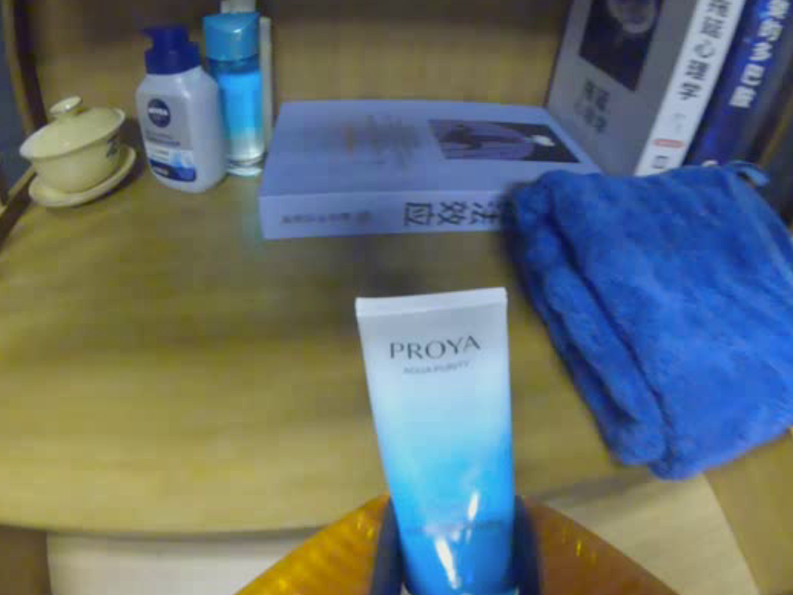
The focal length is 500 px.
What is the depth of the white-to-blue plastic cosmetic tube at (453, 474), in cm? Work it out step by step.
True size ≈ 3.4 cm
Edge pixels: (385, 480), (515, 469)
Size in the image = √((515 - 385)² + (480 - 469)²) = 130 px
Depth = focal length × true size / size in the image = 500 × 3.4 / 130 = 13.1 cm
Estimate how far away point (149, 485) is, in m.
0.171
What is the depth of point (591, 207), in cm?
22.5
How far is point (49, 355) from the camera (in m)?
0.200
